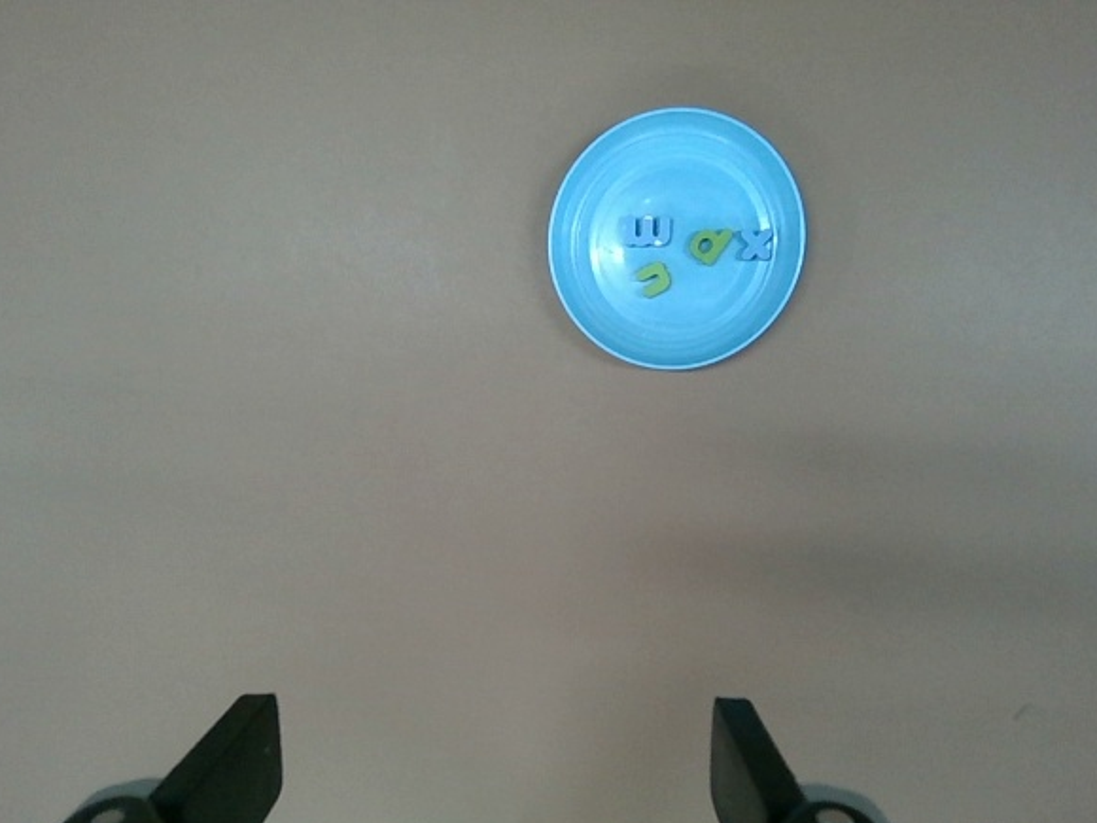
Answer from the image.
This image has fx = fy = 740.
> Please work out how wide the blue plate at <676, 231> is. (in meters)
Looks like 0.199 meters.
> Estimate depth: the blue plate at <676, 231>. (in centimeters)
Maybe 58.8 centimeters.
